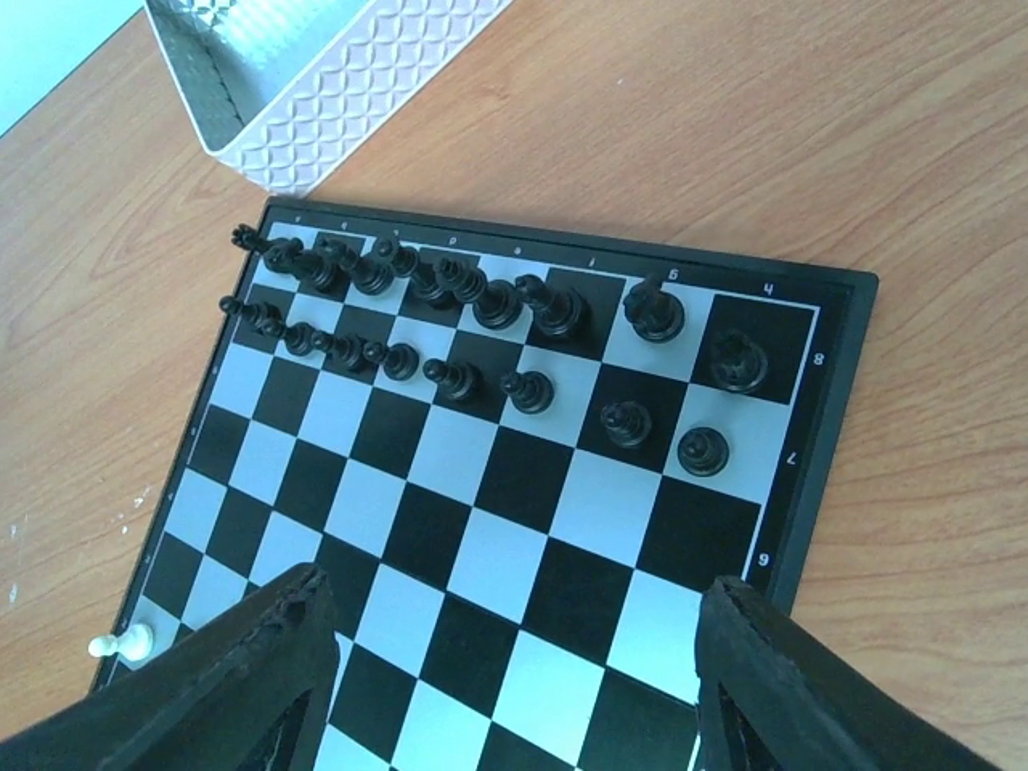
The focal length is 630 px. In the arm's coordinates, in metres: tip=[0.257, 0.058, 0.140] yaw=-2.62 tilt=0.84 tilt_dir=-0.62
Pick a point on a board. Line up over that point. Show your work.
Board: pixel (519, 562)
Going straight down, the gripper lands at: (682, 572)
Offset right in the image ≈ -0.056 m
Offset up in the image ≈ 0.002 m
Image right, in the arm's axes = (cos(yaw), sin(yaw)) = (cos(-2.62), sin(-2.62)) = (-0.867, -0.498)
Image up, in the arm's axes = (-sin(yaw), cos(yaw)) = (0.498, -0.867)
Move = offset right × image right + offset up × image up = -0.056 × (-0.867, -0.498) + 0.002 × (0.498, -0.867) = (0.050, 0.026) m
Goal = tip + move = (0.257, 0.058) + (0.050, 0.026) = (0.307, 0.084) m
Distance to move = √(0.050² + 0.026²) = 0.056 m
Lined up before moving (within 0.02 m)? 0.056 ≥ 0.02, so no
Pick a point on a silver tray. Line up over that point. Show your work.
Silver tray: pixel (283, 63)
Going straight down, the gripper lands at: (682, 572)
Offset right in the image ≈ -0.216 m
Offset up in the image ≈ 0.288 m
Image right, in the arm's axes = (cos(yaw), sin(yaw)) = (cos(-2.62), sin(-2.62)) = (-0.867, -0.498)
Image up, in the arm's axes = (-sin(yaw), cos(yaw)) = (0.498, -0.867)
Move = offset right × image right + offset up × image up = -0.216 × (-0.867, -0.498) + 0.288 × (0.498, -0.867) = (0.331, -0.142) m
Goal = tip + move = (0.257, 0.058) + (0.331, -0.142) = (0.588, -0.084) m
Distance to move = √(0.331² + (-0.142)²) = 0.360 m
Lined up before moving (within 0.02 m)? 0.360 ≥ 0.02, so no
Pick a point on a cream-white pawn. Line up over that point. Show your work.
Cream-white pawn: pixel (134, 643)
Going straight down, the gripper lands at: (682, 572)
Offset right in the image ≈ -0.247 m
Offset up in the image ≈ -0.034 m
Image right, in the arm's axes = (cos(yaw), sin(yaw)) = (cos(-2.62), sin(-2.62)) = (-0.867, -0.498)
Image up, in the arm's axes = (-sin(yaw), cos(yaw)) = (0.498, -0.867)
Move = offset right × image right + offset up × image up = -0.247 × (-0.867, -0.498) + (-0.034) × (0.498, -0.867) = (0.197, 0.152) m
Goal = tip + move = (0.257, 0.058) + (0.197, 0.152) = (0.454, 0.210) m
Distance to move = √(0.197² + 0.152²) = 0.249 m
Lined up before moving (within 0.02 m)? 0.249 ≥ 0.02, so no
